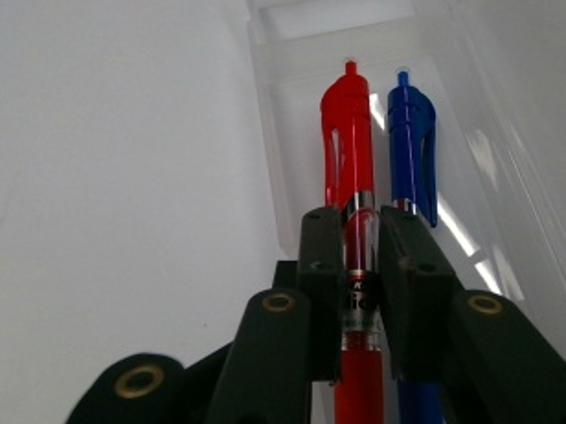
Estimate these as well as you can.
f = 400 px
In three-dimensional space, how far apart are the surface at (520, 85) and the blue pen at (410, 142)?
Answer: About 6.7 centimeters
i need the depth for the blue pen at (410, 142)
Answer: About 11.0 centimeters
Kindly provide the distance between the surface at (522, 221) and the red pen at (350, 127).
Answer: About 6.7 centimeters
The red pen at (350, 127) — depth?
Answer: About 10.8 centimeters
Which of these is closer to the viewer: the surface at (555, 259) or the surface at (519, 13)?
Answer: The surface at (555, 259)
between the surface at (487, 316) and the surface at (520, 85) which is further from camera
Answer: The surface at (520, 85)
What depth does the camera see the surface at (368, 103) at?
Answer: About 11.6 centimeters
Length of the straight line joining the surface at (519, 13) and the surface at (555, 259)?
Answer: About 10.4 centimeters
